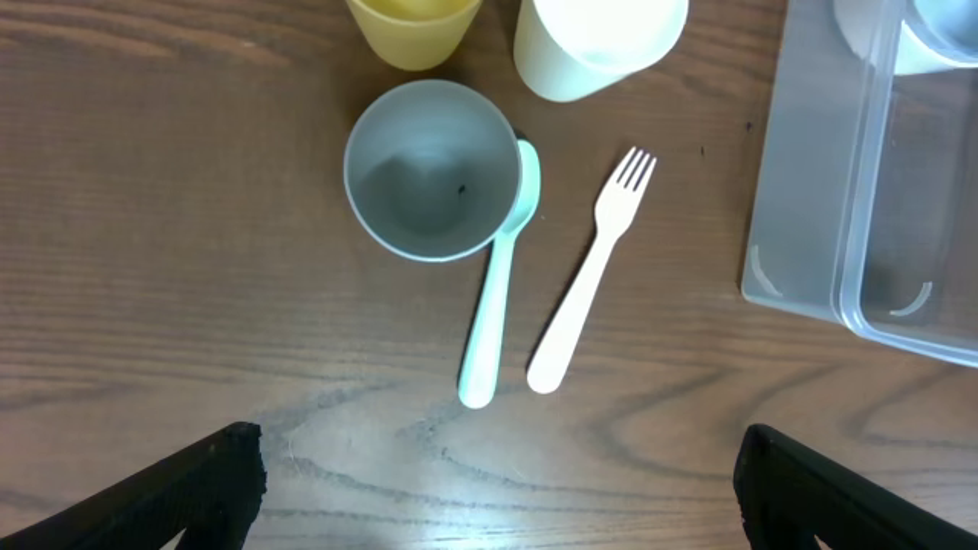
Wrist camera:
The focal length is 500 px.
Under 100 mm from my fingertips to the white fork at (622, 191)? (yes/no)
no
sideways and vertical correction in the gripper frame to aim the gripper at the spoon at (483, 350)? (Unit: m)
left by 0.005 m and down by 0.099 m
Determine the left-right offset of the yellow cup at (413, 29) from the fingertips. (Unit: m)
left by 0.034 m
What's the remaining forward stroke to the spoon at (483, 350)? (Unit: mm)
roughly 178 mm
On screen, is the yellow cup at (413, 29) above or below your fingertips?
above
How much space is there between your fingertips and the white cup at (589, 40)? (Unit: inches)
roughly 7.6 in
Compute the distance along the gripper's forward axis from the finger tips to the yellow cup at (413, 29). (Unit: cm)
roughly 17.3 cm
